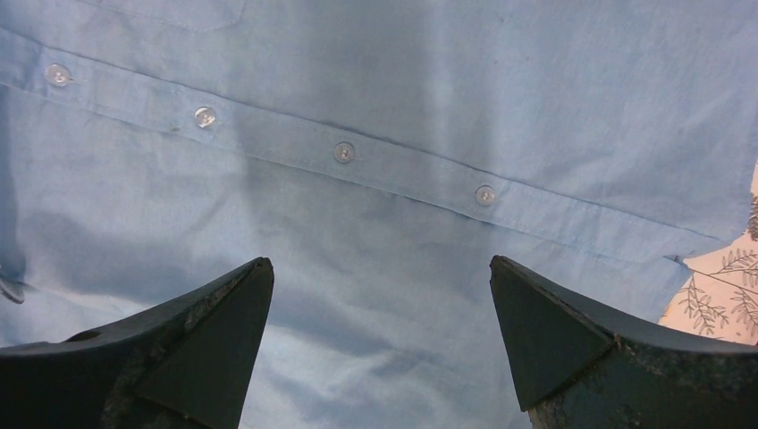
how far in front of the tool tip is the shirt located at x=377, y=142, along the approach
10 centimetres
